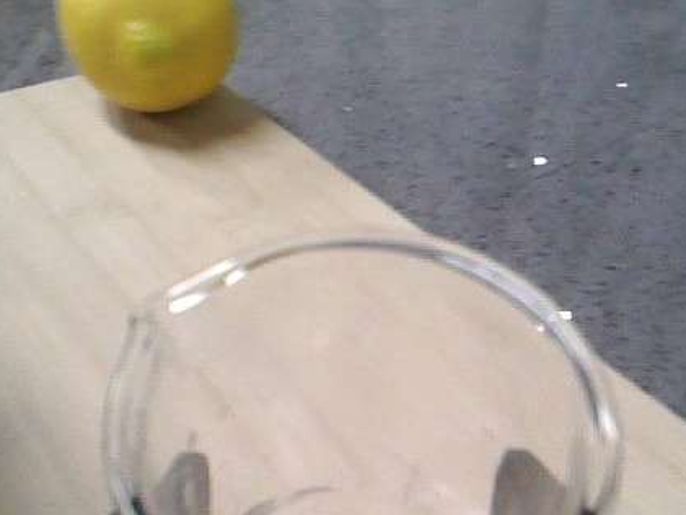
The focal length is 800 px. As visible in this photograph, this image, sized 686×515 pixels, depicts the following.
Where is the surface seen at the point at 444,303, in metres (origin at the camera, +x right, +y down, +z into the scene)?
(0.012, 0.006, 0.095)

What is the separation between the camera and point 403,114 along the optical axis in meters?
0.372

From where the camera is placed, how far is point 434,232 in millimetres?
298

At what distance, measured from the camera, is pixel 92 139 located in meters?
0.302

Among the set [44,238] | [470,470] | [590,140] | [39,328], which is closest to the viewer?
[470,470]

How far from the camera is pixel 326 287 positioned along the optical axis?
97 mm

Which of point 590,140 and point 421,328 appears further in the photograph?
point 590,140

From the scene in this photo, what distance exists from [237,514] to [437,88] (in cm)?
31.6

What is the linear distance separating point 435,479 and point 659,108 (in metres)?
0.322

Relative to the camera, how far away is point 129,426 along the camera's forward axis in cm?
7.8

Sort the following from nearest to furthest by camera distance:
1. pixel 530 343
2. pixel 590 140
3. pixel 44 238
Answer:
1. pixel 530 343
2. pixel 44 238
3. pixel 590 140

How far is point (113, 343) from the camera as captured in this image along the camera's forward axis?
224 millimetres

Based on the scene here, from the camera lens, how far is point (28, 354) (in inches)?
8.65

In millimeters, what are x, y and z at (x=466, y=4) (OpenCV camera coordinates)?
(75, -153, 489)

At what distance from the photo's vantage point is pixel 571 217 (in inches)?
12.17

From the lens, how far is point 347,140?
351 millimetres

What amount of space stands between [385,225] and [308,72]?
0.158m

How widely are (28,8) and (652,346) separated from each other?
37.6 centimetres

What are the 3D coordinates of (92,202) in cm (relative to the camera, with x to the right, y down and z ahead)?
(-8.4, -1.8, 27.2)

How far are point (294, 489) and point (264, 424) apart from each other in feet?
0.054

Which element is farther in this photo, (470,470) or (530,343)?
(470,470)

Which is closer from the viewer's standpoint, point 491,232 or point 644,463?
point 644,463

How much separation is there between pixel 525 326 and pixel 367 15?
1.339 ft
